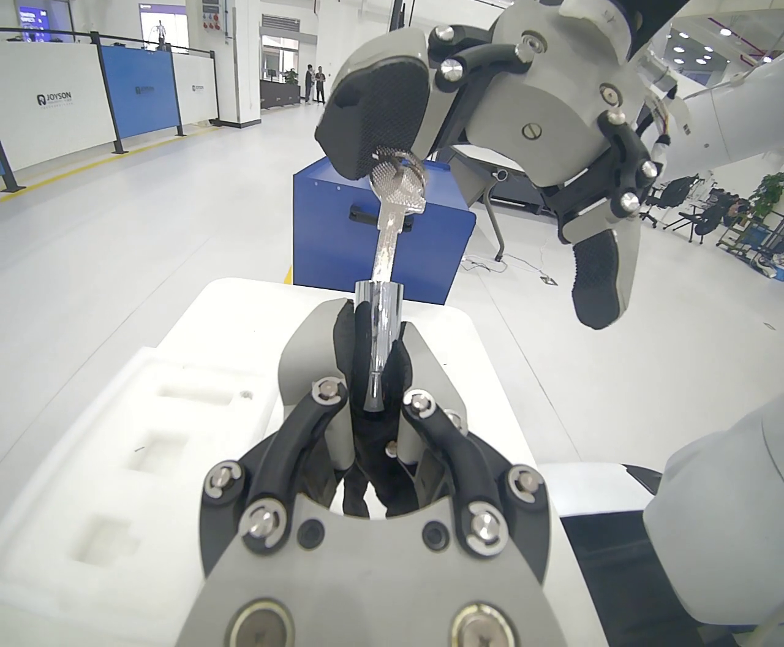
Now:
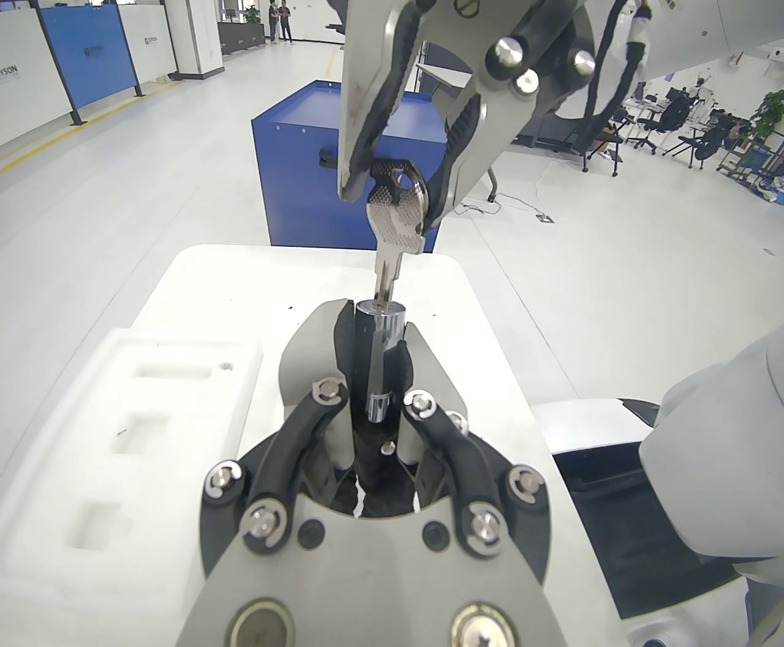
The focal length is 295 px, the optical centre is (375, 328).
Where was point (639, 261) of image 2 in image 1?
[641, 328]
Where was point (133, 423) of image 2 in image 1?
[151, 441]
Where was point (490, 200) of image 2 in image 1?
[497, 259]
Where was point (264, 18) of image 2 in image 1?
[301, 81]
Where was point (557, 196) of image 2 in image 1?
[560, 260]
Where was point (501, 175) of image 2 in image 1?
[508, 237]
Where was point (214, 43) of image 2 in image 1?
[255, 97]
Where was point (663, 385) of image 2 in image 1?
[664, 453]
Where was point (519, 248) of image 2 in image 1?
[523, 306]
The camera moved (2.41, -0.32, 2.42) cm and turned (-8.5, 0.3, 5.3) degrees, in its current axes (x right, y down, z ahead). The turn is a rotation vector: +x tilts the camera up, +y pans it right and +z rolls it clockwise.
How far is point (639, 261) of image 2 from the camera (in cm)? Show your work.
Same point in image 1: (641, 328)
Lens distortion: too large to triangulate
Estimated depth ≈ 207.1 cm
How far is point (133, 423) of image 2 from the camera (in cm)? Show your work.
Same point in image 1: (151, 441)
Lens distortion: too large to triangulate
Estimated depth ≈ 31.6 cm
